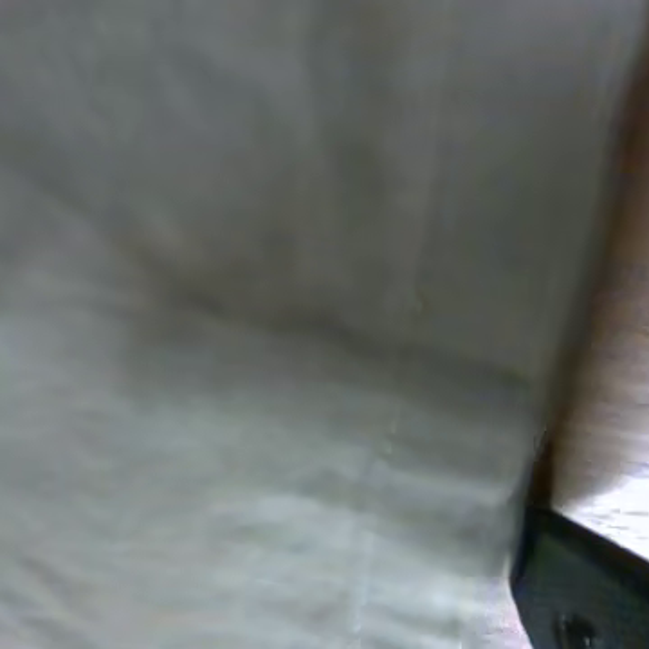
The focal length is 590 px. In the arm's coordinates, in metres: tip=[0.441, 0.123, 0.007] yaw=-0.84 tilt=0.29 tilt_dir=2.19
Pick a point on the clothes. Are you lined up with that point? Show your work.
Clothes: pixel (173, 309)
Going straight down, the gripper lands at: (266, 471)
Offset right in the image ~ -0.017 m
Offset up in the image ~ 0.031 m
Image right, in the arm's axes = (cos(yaw), sin(yaw)) = (cos(-0.84), sin(-0.84)) = (0.667, -0.745)
Image up, in the arm's axes = (-sin(yaw), cos(yaw)) = (0.745, 0.667)
Move = offset right * image right + offset up * image up = -0.017 * (0.667, -0.745) + 0.031 * (0.745, 0.667) = (0.012, 0.033) m
New position = tip + move = (0.441, 0.123) + (0.012, 0.033) = (0.453, 0.156) m
Distance to move = sqrt(0.012**2 + 0.033**2) = 0.035 m
Lined up (within 0.02 m)? 0.035 >= 0.02, so no
